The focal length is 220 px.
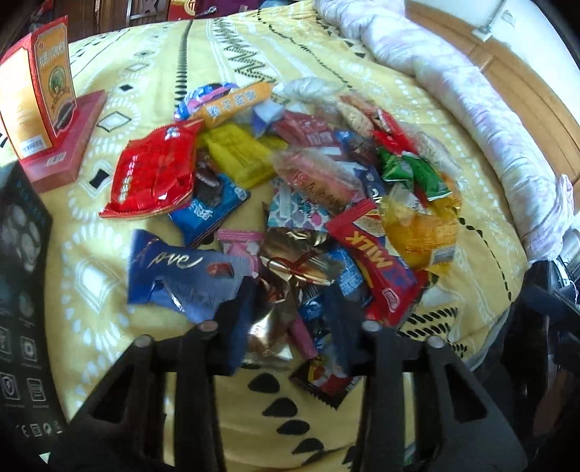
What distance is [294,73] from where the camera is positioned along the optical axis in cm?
36.2

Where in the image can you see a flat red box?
[73, 145]

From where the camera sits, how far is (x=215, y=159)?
0.179 meters

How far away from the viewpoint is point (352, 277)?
13.8cm

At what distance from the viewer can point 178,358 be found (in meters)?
0.061

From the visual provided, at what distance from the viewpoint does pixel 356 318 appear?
3.23 inches

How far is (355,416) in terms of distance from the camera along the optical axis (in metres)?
0.098

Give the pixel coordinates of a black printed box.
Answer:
[22, 291]

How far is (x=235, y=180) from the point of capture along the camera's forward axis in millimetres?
174

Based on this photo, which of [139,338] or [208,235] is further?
[208,235]

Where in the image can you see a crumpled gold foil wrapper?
(290,261)

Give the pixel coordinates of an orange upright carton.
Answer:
(40, 91)

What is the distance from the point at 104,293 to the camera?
0.109 metres

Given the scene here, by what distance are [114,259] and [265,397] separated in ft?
0.443

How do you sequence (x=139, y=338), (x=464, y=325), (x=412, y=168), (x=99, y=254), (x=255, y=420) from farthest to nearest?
(x=412, y=168)
(x=464, y=325)
(x=99, y=254)
(x=255, y=420)
(x=139, y=338)

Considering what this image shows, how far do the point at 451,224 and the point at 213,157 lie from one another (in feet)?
0.723

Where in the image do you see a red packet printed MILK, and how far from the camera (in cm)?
(377, 261), 14.0 cm

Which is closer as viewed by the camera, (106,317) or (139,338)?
(139,338)

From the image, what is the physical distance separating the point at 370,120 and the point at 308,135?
0.118m

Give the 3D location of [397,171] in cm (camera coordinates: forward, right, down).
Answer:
(20.7, 11.7, -6.2)

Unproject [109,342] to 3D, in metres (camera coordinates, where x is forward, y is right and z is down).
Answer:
(0.093, -0.111, 0.069)

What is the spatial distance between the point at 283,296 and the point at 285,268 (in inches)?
0.67
